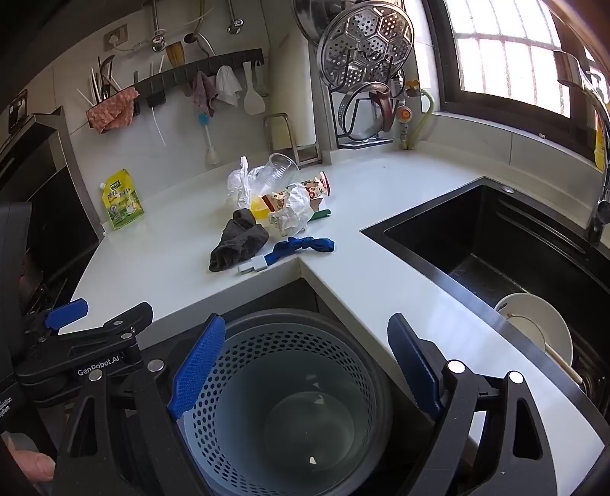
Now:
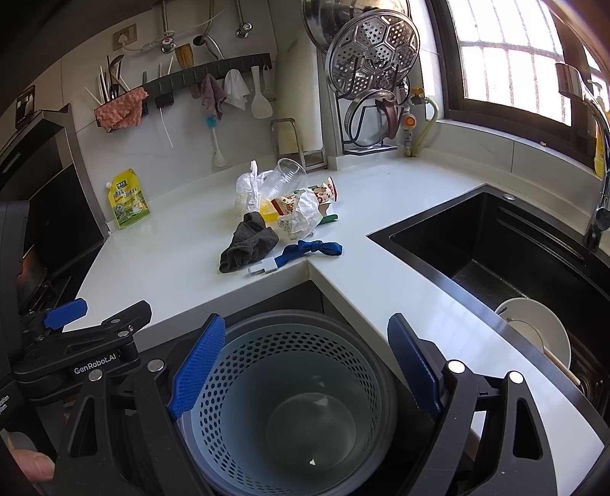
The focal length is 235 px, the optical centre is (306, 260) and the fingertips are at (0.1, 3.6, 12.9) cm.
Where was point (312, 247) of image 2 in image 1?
[303, 244]
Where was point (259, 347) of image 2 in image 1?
[252, 347]
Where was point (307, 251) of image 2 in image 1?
[298, 248]
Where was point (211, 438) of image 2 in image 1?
[204, 440]
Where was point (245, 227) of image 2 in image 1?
[235, 225]
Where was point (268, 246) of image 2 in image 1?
[258, 243]
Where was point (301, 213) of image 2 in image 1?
[292, 209]
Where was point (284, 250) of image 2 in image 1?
[274, 248]
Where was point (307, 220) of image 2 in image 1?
[298, 216]
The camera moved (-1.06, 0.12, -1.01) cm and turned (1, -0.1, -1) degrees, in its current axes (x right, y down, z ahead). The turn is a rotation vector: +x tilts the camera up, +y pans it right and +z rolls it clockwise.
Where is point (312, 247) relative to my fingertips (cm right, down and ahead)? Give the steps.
Match in image 1: (303, 244)
Lens distortion: small
Without the rotation = (303, 244) rotated by (-1, 0.1, 1) degrees = (304, 248)
Parallax in x = 304 - 312 = -8 px, too small to triangulate
Estimated depth: about 31.0 cm
Right of the camera: about 0.9 cm
Down from the camera: about -1.6 cm
From the fingertips = (right, down, depth) - fingertips = (0.9, -1.6, 31.0) - (0.1, 3.6, 12.9) = (0.8, -5.2, 18.1) cm
Would the fingertips close on that exact spot? no
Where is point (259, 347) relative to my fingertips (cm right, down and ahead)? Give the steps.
Match in image 1: (252, 347)
Lens distortion: small
Without the rotation = (252, 347) rotated by (-1, 0.1, 1) degrees = (251, 351)
Parallax in x = 251 - 259 = -8 px, too small to triangulate
Estimated depth: about 34.7 cm
Right of the camera: about -7.3 cm
Down from the camera: about 13.7 cm
From the fingertips = (right, down, depth) - fingertips = (-7.3, 13.7, 34.7) - (0.1, 3.6, 12.9) = (-7.4, 10.1, 21.8) cm
Would the fingertips close on that exact spot? no
